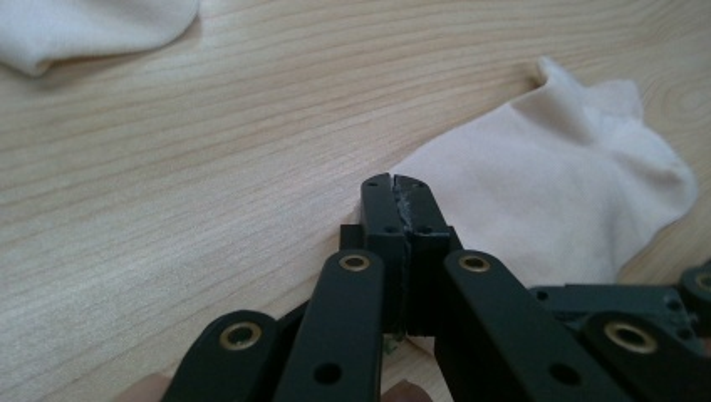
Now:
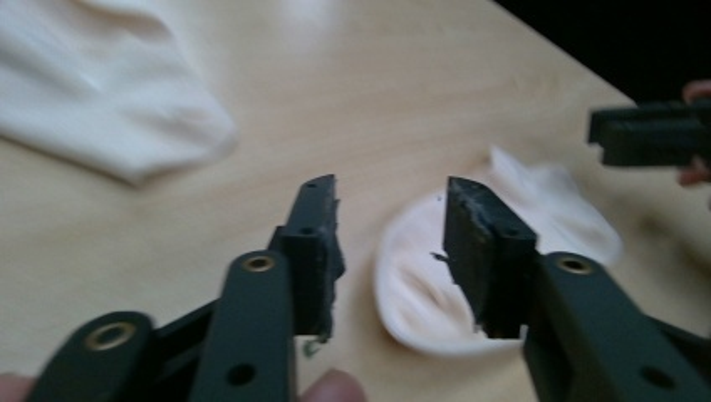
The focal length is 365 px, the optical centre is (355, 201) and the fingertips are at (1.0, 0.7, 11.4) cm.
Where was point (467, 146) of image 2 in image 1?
[521, 52]
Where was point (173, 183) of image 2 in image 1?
[97, 74]
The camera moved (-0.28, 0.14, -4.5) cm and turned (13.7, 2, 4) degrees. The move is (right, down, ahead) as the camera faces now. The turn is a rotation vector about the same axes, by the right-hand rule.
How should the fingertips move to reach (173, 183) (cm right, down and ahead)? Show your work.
Match in image 1: (97, 74)
Lens distortion: small
Without the rotation = (97, 74) rotated by (-13.7, -2, -4) degrees = (85, 182)
Parallax in x = 85 - 173 = -88 px
Pixels from centre = 85 - 355 = -270 px
Depth = (focal length × move right - pixels from centre × move ahead) / parallax = (365 × (-0.28) - (-270) × (-4.5)) / (-88) = (-102.2 - 1215) / (-88) = -1317.2 / (-88) = 15.0 cm
Right of the camera = (x - centre x) × depth / focal length = (173 - 355) × 15.0 / 365 = -7.5 cm
Down from the camera = (y - centre y) × depth / focal length = (183 - 201) × 15.0 / 365 = -0.7 cm
Offset = (right, down, depth) - fingertips = (-7.5, -0.7, 15.0) - (1.0, 0.7, 11.4) = (-8.5, -1.4, 3.6) cm
Would closing now pinch that exact spot? no
